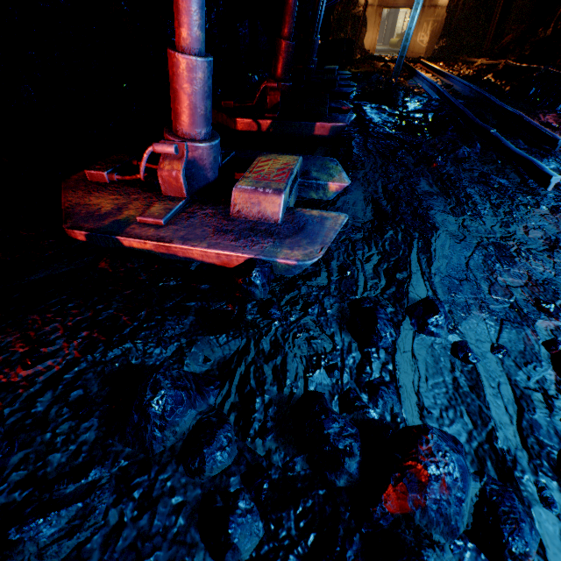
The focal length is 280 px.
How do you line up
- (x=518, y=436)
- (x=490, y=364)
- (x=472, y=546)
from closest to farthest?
(x=472, y=546) → (x=518, y=436) → (x=490, y=364)

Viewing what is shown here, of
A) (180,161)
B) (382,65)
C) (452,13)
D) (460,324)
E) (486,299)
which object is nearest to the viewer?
(460,324)

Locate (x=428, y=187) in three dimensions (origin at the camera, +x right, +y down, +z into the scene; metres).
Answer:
(1.40, -0.88, 2.65)

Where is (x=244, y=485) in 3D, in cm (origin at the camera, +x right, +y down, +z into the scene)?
(-11, 63, 86)

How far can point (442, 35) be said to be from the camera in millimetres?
16328

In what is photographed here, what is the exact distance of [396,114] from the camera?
5176 mm

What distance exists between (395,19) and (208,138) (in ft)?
158

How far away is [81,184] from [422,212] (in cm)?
266

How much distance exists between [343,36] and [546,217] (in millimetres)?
18942

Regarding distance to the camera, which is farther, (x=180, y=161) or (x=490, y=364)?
(x=180, y=161)

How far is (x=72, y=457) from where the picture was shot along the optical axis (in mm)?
821

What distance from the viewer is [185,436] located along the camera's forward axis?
943mm

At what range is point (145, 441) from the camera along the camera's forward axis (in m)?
0.88

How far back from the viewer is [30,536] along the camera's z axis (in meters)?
0.66

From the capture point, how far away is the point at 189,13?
152 cm

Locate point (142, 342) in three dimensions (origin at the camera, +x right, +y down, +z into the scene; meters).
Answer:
(-0.57, 0.25, 1.15)

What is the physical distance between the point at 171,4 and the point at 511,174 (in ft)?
18.9

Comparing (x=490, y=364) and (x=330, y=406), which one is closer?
(x=330, y=406)

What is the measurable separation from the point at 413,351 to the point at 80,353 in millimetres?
1383

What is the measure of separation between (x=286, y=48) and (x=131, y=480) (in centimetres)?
481

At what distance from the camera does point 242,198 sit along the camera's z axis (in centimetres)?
181

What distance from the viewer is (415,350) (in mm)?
1281

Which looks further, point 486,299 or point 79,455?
point 486,299
